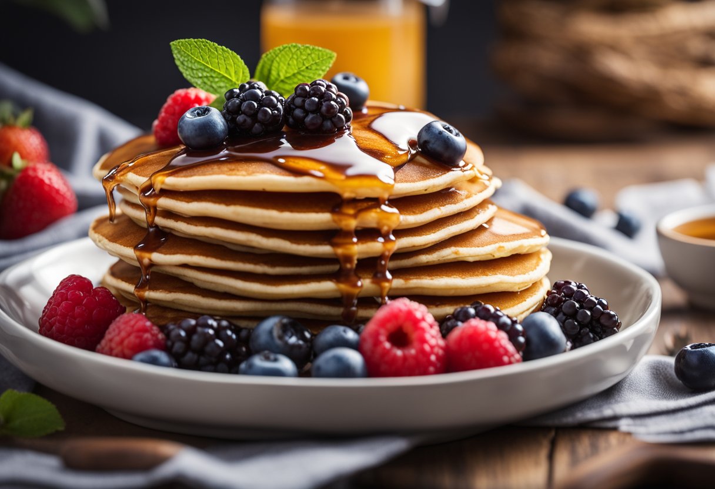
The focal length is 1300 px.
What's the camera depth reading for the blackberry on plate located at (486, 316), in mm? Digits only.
357
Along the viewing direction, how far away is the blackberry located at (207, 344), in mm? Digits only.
346
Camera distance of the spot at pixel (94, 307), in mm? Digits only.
371
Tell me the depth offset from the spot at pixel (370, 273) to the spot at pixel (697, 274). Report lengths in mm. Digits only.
95
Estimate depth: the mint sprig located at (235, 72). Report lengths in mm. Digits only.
400
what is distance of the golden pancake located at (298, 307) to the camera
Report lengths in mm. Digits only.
363
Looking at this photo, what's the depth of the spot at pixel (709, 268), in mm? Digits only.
453
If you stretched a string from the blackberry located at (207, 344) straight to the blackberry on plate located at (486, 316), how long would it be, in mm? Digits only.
76
